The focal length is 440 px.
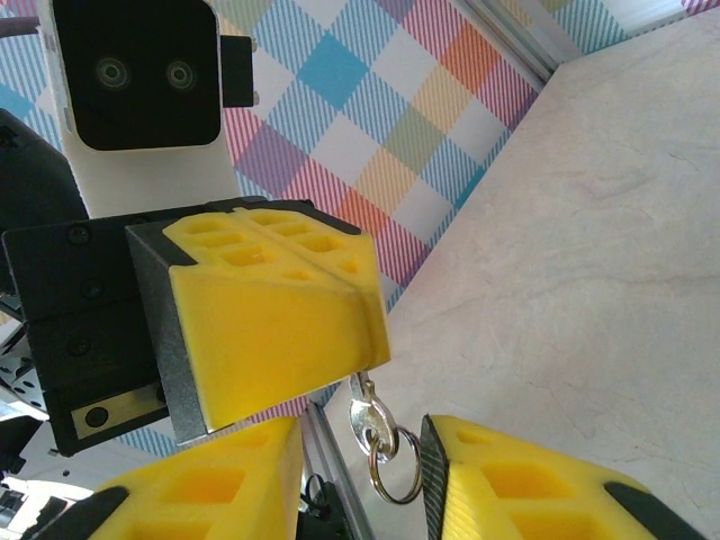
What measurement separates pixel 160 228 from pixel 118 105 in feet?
0.144

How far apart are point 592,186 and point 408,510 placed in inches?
16.01

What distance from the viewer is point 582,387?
36.7cm

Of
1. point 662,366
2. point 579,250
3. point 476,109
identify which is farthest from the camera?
point 476,109

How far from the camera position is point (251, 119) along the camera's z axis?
0.684 meters

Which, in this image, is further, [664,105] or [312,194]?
[312,194]

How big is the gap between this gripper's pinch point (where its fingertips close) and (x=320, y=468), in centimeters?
60.2

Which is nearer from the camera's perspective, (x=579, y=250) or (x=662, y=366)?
(x=662, y=366)

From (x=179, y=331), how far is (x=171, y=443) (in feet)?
2.391

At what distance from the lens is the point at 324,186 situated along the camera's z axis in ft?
2.404

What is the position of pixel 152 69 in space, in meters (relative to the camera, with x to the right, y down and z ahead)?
(-0.058, -0.058, 0.125)

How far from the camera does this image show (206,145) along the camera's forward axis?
144 mm

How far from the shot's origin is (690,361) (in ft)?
1.013

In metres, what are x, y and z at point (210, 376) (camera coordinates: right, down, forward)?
(-0.028, 0.020, 0.085)

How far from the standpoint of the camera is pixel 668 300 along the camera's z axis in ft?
1.138

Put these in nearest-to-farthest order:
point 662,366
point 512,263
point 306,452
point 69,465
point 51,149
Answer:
1. point 51,149
2. point 662,366
3. point 69,465
4. point 512,263
5. point 306,452

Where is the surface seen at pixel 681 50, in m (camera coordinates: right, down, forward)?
(0.376, -0.255, 0.505)

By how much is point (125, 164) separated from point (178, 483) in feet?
0.347

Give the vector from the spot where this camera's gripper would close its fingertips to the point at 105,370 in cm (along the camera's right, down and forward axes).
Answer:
(-7.3, -0.7, 3.3)

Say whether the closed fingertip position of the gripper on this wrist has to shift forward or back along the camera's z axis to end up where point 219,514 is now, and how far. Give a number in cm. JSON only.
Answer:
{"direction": "back", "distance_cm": 3.5}

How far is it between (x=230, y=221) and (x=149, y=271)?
0.084 ft

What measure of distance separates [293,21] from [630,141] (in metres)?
0.503

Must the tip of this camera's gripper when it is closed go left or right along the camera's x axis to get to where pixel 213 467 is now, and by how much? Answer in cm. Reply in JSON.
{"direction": "left", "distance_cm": 2.4}

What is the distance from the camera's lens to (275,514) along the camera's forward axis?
67 mm

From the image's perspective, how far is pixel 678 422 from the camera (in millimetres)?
294

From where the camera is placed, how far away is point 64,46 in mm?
113

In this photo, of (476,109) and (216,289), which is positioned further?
(476,109)
